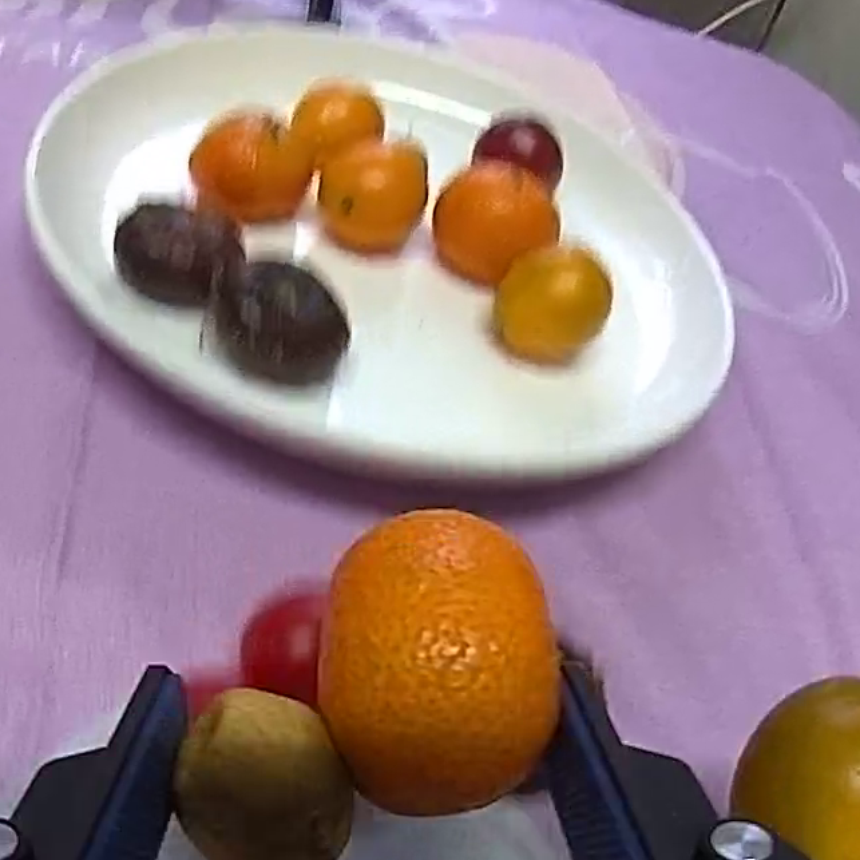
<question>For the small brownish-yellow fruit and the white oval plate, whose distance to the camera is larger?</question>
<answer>The white oval plate</answer>
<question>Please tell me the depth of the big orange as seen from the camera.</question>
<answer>10.1 centimeters</answer>
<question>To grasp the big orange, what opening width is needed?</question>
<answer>3.3 centimeters</answer>
